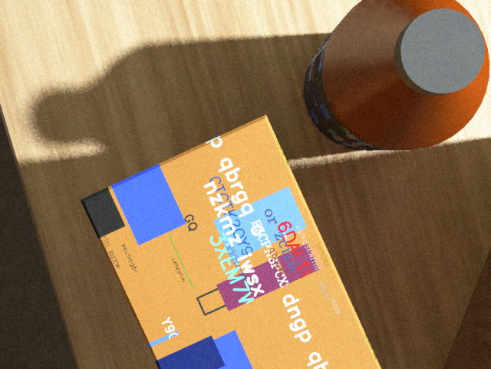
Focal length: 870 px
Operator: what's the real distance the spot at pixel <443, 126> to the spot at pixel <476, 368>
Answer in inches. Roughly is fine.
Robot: 7
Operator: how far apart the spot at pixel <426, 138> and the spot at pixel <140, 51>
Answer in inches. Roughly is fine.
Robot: 8
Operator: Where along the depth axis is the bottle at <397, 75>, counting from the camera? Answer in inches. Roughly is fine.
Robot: 13
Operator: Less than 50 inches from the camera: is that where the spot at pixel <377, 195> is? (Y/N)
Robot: Y.
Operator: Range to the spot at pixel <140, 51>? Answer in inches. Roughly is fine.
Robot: 20
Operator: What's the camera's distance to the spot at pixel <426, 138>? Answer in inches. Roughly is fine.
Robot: 14
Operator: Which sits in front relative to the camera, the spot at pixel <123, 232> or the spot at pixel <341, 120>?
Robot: spot at pixel <123, 232>
